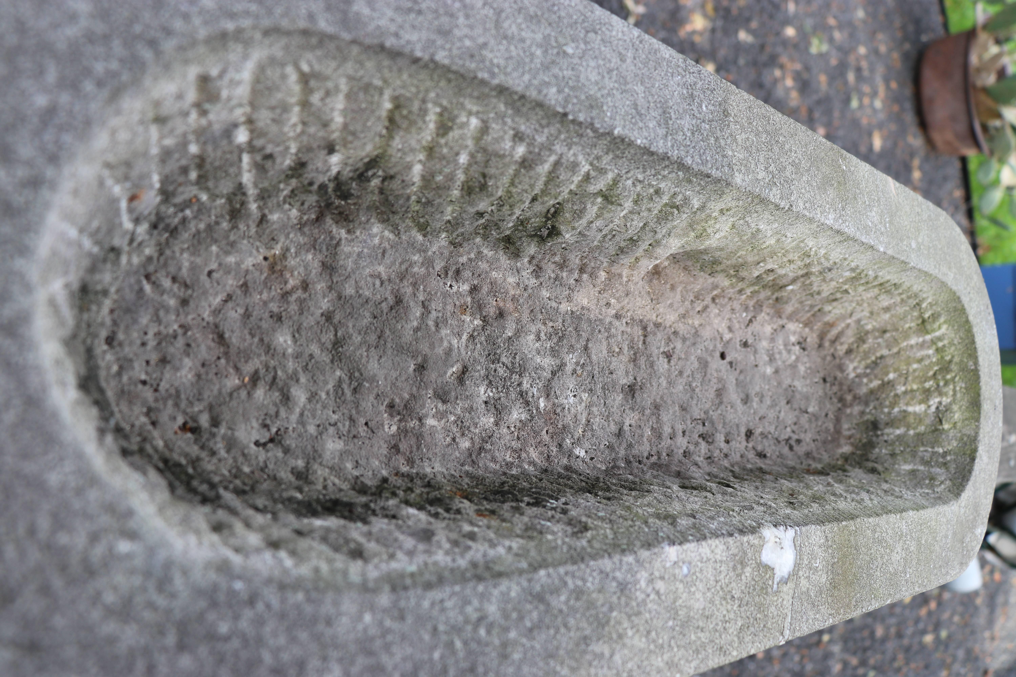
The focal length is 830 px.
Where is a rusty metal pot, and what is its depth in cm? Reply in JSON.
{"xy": [950, 96], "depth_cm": 175.2}
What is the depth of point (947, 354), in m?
1.252
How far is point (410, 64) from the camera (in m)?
0.798
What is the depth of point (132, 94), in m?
0.725
